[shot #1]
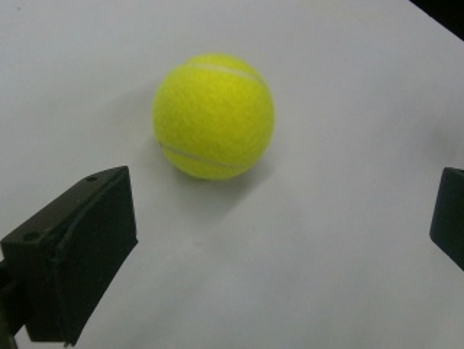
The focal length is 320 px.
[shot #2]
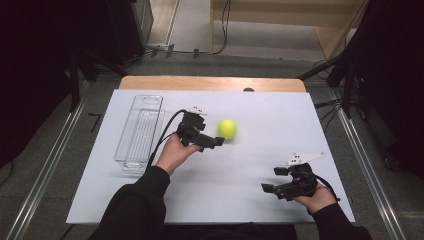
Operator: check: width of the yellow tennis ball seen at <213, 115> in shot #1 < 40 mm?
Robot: no
